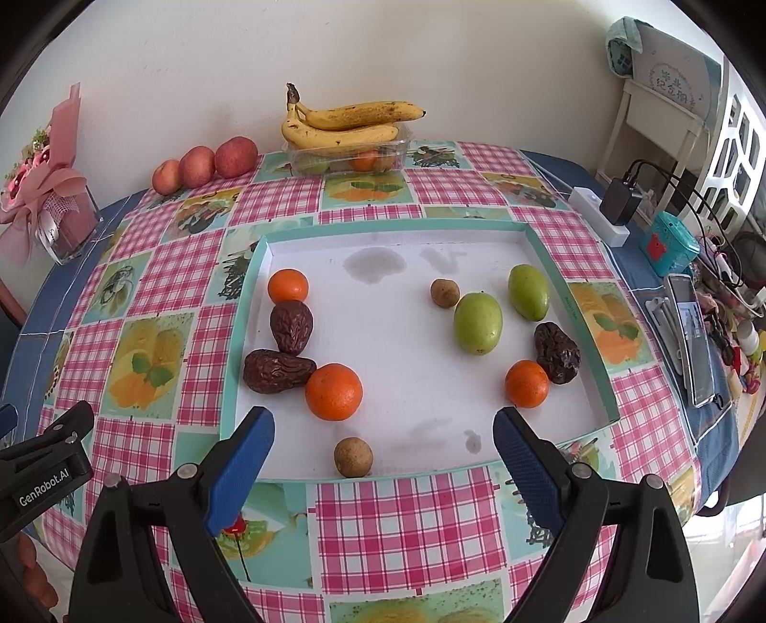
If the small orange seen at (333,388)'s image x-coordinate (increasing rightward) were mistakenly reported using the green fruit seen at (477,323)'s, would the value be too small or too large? too large
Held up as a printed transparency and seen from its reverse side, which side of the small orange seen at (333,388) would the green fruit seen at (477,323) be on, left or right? left
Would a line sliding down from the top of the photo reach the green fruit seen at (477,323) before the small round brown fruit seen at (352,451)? yes
